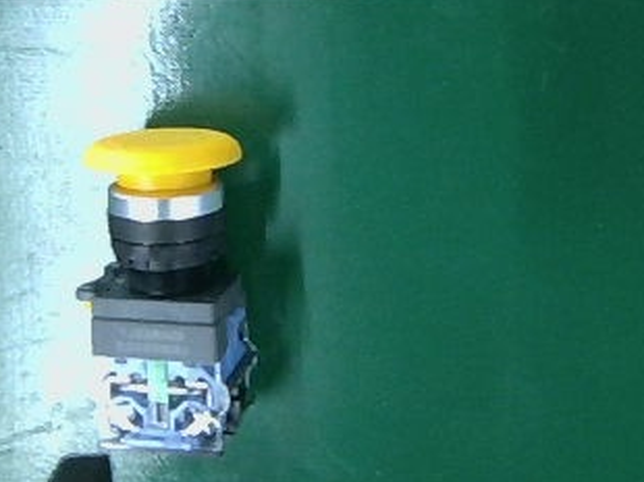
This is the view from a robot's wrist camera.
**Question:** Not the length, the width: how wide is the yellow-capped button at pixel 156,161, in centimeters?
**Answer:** 1.8 centimeters

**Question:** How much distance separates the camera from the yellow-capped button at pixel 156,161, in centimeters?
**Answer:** 24.1 centimeters

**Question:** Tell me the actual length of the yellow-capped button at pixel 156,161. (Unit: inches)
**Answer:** 1.5 inches

